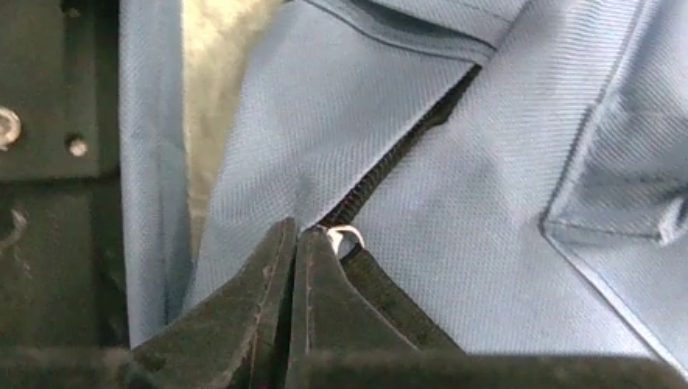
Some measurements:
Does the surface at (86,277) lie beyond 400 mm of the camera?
No.
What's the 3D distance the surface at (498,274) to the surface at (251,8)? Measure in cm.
They're about 12.3 cm apart.
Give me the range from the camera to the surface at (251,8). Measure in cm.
It's roughly 22.6 cm from the lens.
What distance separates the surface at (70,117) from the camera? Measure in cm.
It's 18.8 cm away.
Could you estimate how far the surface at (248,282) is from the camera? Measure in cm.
The surface at (248,282) sits about 10.7 cm away.
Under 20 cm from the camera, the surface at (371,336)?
Yes.
